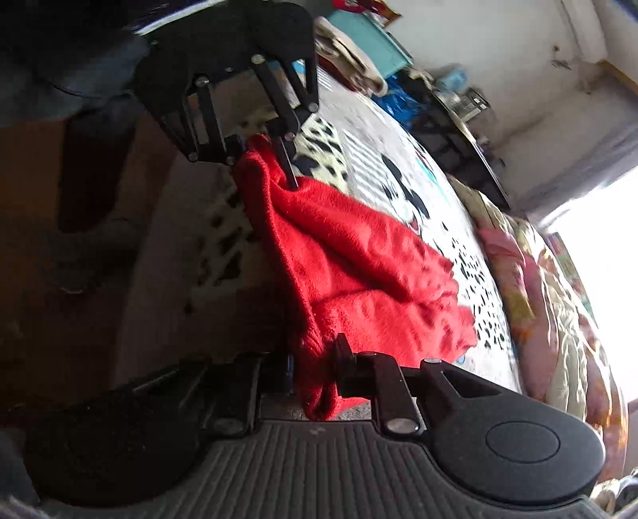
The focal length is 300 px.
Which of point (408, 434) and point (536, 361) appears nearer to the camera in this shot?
point (408, 434)

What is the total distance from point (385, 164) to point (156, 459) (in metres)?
0.58

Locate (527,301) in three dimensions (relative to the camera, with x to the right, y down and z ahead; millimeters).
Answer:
(702, 102, 803)

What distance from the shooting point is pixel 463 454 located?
4.6cm

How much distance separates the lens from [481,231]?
0.98 meters

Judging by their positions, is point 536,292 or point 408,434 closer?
point 408,434

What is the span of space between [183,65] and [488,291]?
0.85 m

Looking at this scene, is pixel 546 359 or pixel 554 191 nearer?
pixel 546 359

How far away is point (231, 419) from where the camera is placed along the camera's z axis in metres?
0.06

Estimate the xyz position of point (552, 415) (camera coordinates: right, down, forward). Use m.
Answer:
(0.059, 0.036, 0.049)

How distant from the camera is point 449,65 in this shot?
1521 millimetres

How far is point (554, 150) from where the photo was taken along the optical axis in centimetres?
158.7

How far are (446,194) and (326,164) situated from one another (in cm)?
69.5

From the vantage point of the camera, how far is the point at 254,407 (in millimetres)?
65

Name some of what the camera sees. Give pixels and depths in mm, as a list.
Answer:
- black spots (403, 188): 555 mm

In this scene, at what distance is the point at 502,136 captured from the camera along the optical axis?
1.94m

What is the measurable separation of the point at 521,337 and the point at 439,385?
90.1 cm

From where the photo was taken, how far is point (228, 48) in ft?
0.51
